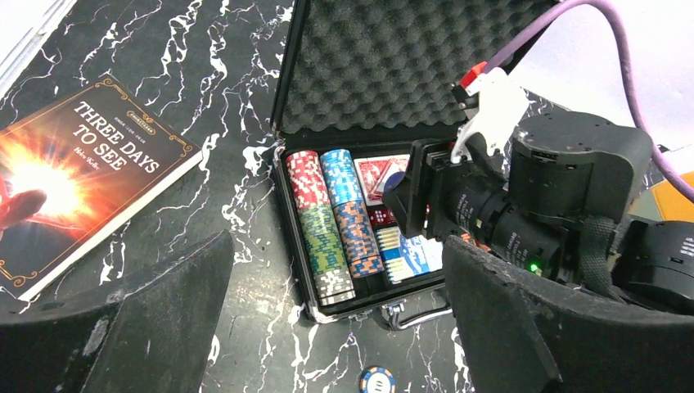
| the black foam-lined case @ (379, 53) left-right offset from the fingertips (centimetres) | right: 4.3 |
| sideways move to the red chip @ (307, 180) (centimetres) | left: 3.5 |
| gripper advance to level with the red chip @ (307, 180) (centimetres) | 19.2 |
| the black foam-lined case forward distance from tips along the gripper's axis (centimetres) | 27.0 |
